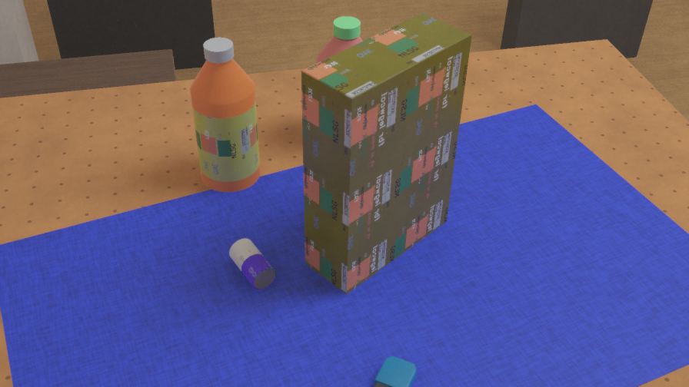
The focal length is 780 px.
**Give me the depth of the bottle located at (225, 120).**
0.806 meters

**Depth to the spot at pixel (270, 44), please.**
2.809 meters

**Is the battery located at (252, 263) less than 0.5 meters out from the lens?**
no

